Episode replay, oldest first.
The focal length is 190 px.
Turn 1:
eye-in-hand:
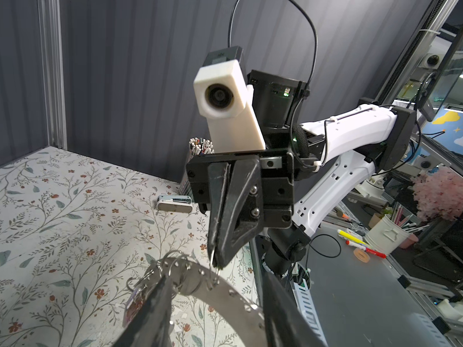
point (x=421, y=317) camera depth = 573 mm.
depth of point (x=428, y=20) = 575 mm.
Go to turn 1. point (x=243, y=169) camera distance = 171 mm.
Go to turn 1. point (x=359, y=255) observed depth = 714 mm.
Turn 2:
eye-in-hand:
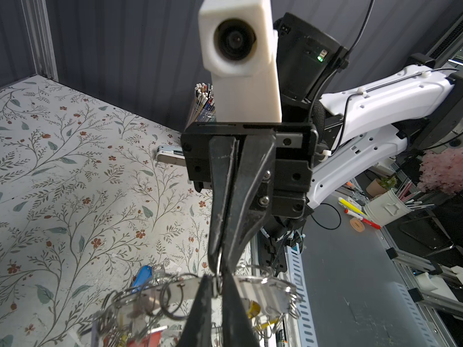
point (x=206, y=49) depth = 107 mm.
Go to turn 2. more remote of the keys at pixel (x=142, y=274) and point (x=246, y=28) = The keys at pixel (x=142, y=274).
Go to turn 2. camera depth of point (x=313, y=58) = 176 mm.
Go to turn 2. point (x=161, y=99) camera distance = 640 mm.
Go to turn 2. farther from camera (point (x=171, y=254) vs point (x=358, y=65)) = Point (x=358, y=65).
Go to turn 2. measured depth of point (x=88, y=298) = 280 mm.
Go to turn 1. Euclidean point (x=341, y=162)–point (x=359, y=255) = 436 mm.
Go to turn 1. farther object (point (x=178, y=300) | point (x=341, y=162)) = Point (x=341, y=162).
